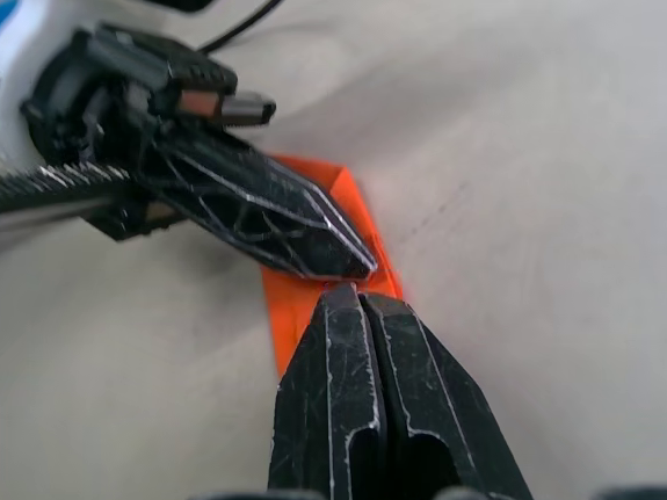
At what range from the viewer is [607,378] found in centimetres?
9.1

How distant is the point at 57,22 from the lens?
11.9 cm

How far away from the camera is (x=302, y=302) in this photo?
12.8 centimetres

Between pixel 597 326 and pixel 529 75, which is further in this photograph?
pixel 529 75

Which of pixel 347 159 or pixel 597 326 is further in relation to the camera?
pixel 347 159

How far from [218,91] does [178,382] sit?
8.5 cm

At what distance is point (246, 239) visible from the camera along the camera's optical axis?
0.390 feet

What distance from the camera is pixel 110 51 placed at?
117 millimetres

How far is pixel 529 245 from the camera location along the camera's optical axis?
0.111 meters

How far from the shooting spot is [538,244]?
0.111 metres

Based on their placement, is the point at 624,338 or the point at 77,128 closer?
the point at 624,338

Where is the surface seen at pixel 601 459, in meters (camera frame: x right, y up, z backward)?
(0.050, -0.039, -0.084)

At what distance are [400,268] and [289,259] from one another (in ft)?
0.098

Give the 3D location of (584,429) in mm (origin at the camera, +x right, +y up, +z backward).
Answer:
(48, -35, -88)

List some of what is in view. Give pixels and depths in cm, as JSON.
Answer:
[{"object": "paper", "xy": [288, 311], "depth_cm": 12.8}]

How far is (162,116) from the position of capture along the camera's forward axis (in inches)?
4.73
